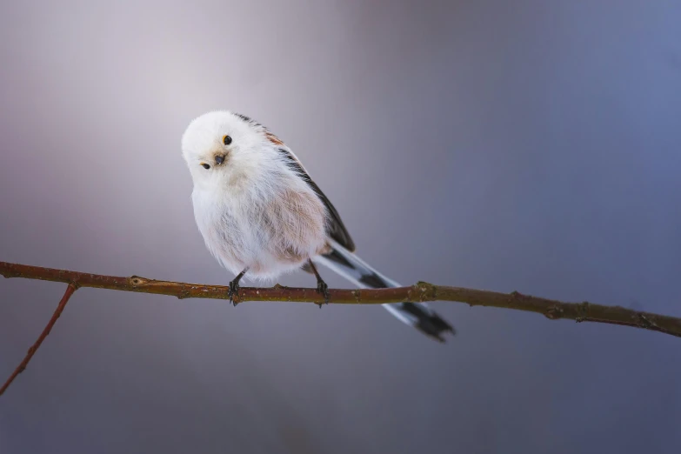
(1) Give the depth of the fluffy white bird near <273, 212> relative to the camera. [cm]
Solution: about 21.5 centimeters
